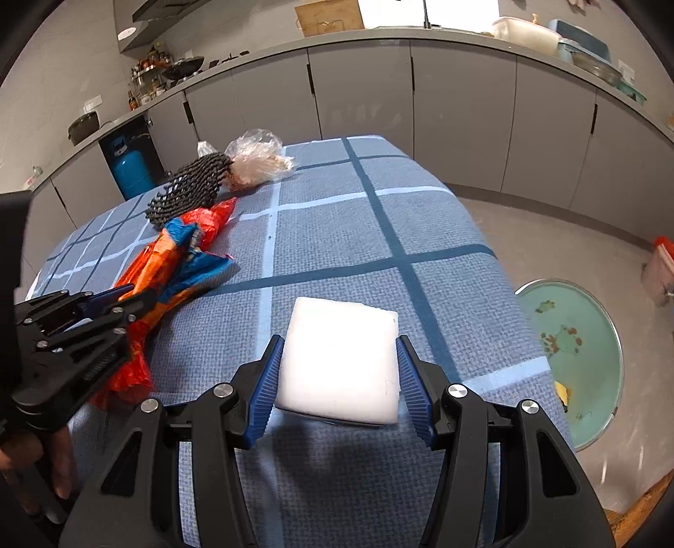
Between the spot at pixel column 323, row 226 and the spot at pixel column 346, row 392, which is further from where the shot was taken? Reply in plain English. Answer: Between the spot at pixel column 323, row 226 and the spot at pixel column 346, row 392, the one that lies farther from the camera is the spot at pixel column 323, row 226.
The spot at pixel column 140, row 310 is how far from the camera? Reply in plain English. Answer: The depth of the spot at pixel column 140, row 310 is 0.145 metres.
the spot at pixel column 539, row 394 vs the spot at pixel column 224, row 438, which is further away
Reply in plain English. Answer: In this photo, of the spot at pixel column 539, row 394 and the spot at pixel column 224, row 438, the more distant one is the spot at pixel column 539, row 394.
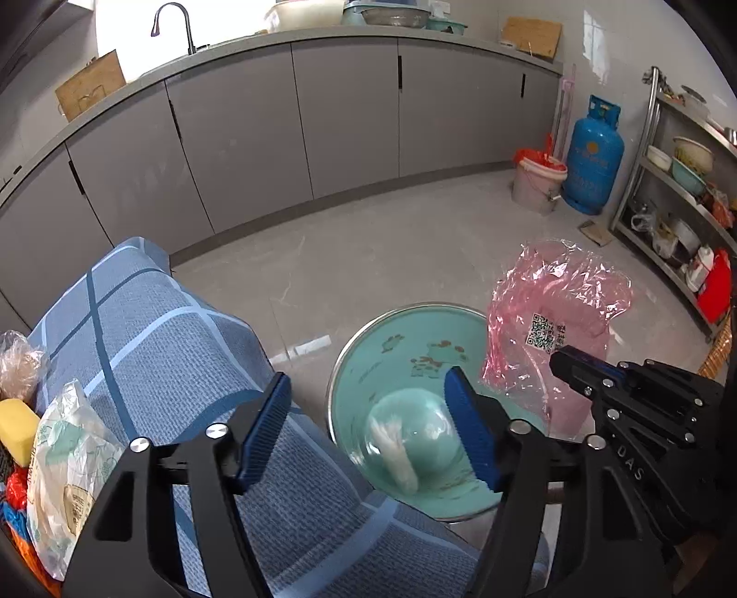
Between the spot at pixel column 152, row 172 and the spot at pixel column 470, row 513, which is further from where the shot was taken? Reply in plain English. Answer: Between the spot at pixel column 152, row 172 and the spot at pixel column 470, row 513, the one that lies farther from the camera is the spot at pixel column 152, row 172.
The spot at pixel column 464, row 138 is how far from the camera? Reply in plain English. Answer: The depth of the spot at pixel column 464, row 138 is 1.199 metres.
the spot at pixel column 235, row 335 vs the spot at pixel column 219, row 449, which is further away
Reply in plain English. Answer: In this photo, of the spot at pixel column 235, row 335 and the spot at pixel column 219, row 449, the more distant one is the spot at pixel column 235, row 335.
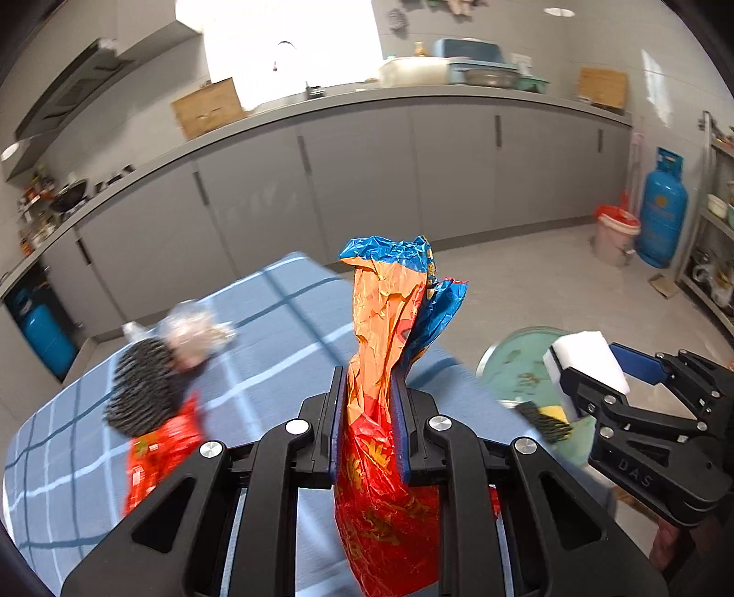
Between the spot at pixel column 261, row 454 and the spot at pixel column 281, row 289, which is further from where the shot was taken? Reply in plain English. Answer: Between the spot at pixel column 261, row 454 and the spot at pixel column 281, row 289, the one that lies farther from the camera is the spot at pixel column 281, row 289.
The spot at pixel column 453, row 173 is how far from the camera? Reply in plain English. Answer: The depth of the spot at pixel column 453, row 173 is 1.093 metres.
the spot at pixel column 484, row 387 vs the spot at pixel column 204, row 216, which is further away
Reply in plain English. Answer: In this photo, of the spot at pixel column 484, row 387 and the spot at pixel column 204, row 216, the more distant one is the spot at pixel column 204, row 216.
